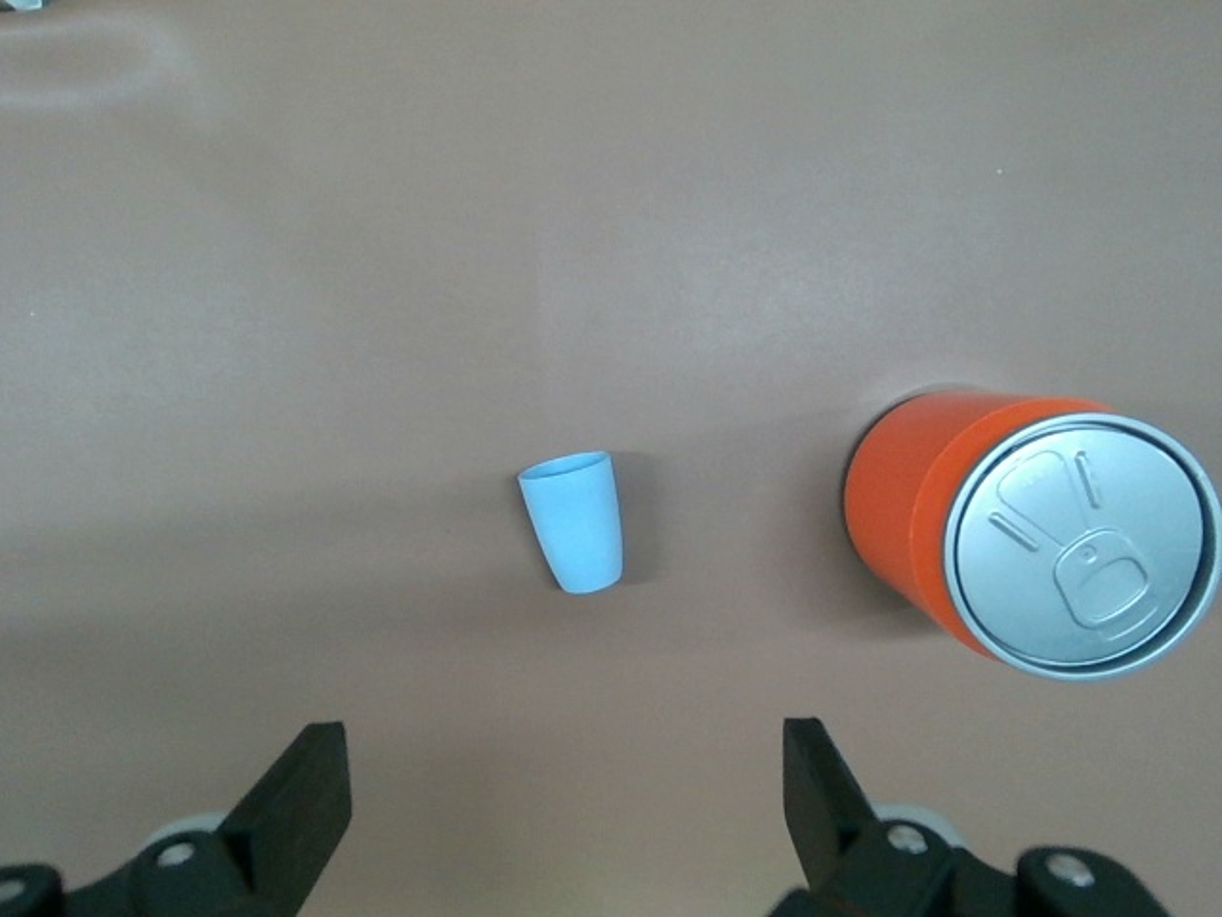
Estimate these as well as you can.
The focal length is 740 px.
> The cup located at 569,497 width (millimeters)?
About 67 millimeters
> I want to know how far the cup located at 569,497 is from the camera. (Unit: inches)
About 23.1 inches
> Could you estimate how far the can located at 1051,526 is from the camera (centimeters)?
About 43.5 centimeters
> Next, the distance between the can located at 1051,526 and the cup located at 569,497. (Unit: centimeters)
About 33.1 centimeters
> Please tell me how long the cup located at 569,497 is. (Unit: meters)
About 0.124 meters
